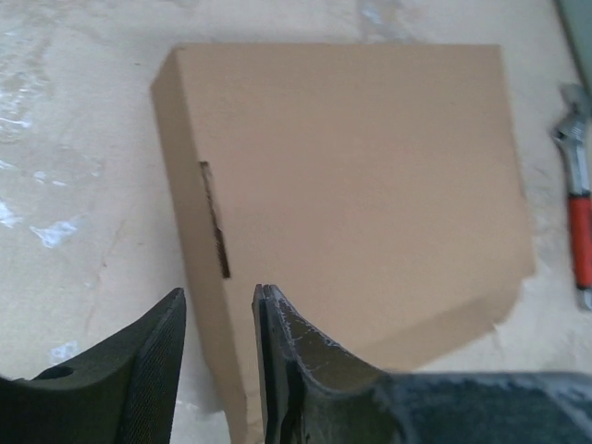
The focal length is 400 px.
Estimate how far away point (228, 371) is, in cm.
21.9
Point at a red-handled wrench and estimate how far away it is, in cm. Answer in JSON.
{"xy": [569, 131], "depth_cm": 42.7}
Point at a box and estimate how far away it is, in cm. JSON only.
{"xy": [340, 150], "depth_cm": 23.2}
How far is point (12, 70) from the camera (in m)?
0.217
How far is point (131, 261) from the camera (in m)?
0.241
